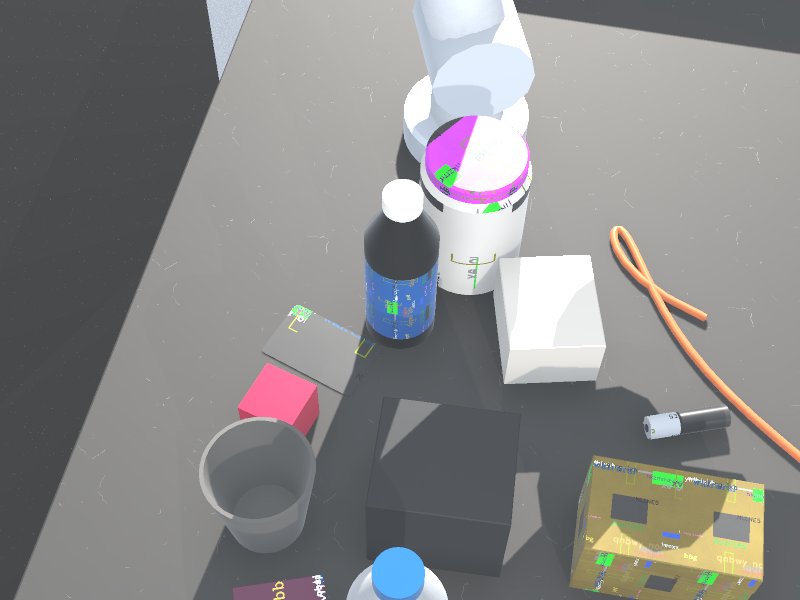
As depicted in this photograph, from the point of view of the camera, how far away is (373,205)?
1043mm

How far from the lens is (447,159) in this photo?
2.935 feet

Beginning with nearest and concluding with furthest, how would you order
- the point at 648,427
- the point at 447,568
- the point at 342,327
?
the point at 447,568
the point at 648,427
the point at 342,327

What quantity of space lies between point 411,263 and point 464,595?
245mm

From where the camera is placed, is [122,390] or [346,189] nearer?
[122,390]

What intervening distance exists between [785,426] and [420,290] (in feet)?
1.020

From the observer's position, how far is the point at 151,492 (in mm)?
885

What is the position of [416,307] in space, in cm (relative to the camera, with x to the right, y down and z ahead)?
(1.3, 0.6, 91.3)

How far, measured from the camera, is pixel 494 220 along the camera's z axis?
90.2cm

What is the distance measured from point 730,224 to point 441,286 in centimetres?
27.0

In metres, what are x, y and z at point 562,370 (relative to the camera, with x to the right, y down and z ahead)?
(0.130, 0.056, 0.928)

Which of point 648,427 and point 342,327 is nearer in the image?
point 648,427

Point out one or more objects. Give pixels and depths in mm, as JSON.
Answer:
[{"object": "cup", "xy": [259, 481], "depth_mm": 881}, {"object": "bottle", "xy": [401, 268], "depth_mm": 865}]

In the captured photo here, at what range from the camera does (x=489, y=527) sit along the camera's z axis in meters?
0.778

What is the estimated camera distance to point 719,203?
3.443 ft

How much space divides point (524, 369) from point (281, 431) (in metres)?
0.209

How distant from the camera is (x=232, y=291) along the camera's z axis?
3.246 feet

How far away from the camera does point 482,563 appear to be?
0.832m
